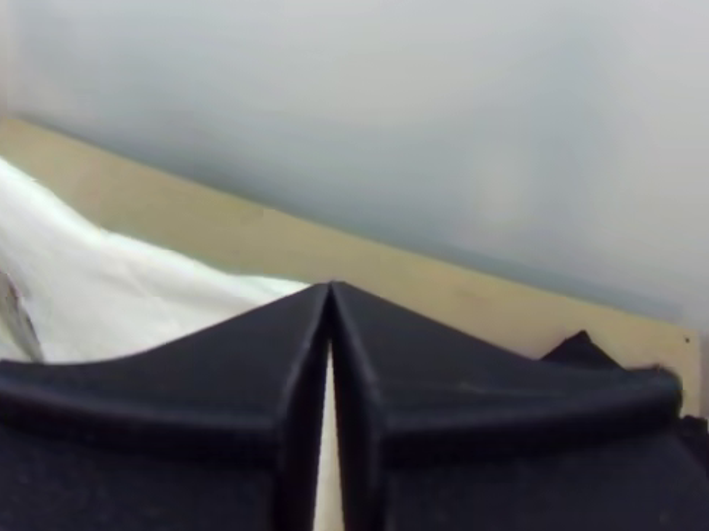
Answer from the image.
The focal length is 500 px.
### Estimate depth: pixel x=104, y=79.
0.661 meters

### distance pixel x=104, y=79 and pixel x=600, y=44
0.681 meters

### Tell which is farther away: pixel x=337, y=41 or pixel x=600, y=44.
Pixel x=337, y=41

